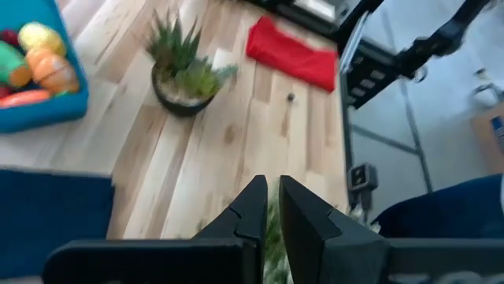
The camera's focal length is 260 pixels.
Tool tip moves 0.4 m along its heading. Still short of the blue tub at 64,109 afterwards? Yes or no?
no
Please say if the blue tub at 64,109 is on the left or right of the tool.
left
